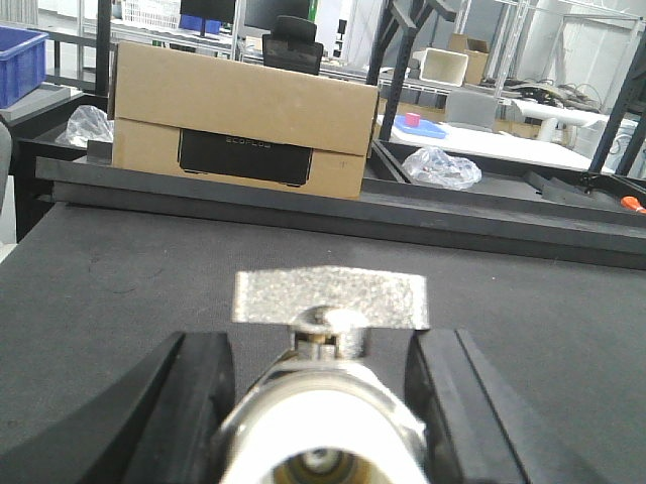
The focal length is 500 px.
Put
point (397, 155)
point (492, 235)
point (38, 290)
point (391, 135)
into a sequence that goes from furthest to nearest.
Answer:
point (391, 135), point (397, 155), point (492, 235), point (38, 290)

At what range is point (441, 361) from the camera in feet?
0.314

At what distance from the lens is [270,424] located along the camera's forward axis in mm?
86

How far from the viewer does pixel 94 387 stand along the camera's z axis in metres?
0.514

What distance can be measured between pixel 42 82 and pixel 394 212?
1.221 meters

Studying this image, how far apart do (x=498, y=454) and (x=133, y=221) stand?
86.5 cm

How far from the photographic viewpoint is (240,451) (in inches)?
3.30

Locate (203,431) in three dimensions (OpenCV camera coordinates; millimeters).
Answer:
(-18, 35, 83)

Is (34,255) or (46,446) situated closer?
(46,446)

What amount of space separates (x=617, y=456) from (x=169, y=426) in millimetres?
650

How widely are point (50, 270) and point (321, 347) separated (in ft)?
2.274

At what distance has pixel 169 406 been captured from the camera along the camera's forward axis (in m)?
0.086

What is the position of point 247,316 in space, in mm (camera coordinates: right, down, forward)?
(-13, 20, 104)

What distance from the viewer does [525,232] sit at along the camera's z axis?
40.76 inches

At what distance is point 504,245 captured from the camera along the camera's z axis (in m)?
1.044

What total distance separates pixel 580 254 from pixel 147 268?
0.888m

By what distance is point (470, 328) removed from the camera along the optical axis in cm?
75.7

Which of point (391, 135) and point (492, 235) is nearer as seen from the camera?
point (492, 235)

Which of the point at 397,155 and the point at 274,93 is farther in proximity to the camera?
the point at 397,155

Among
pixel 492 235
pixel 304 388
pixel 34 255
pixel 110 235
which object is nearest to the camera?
pixel 304 388

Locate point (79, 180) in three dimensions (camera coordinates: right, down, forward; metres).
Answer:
(-0.389, -0.067, 0.850)

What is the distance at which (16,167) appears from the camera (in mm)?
1145

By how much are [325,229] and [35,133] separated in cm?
84.3
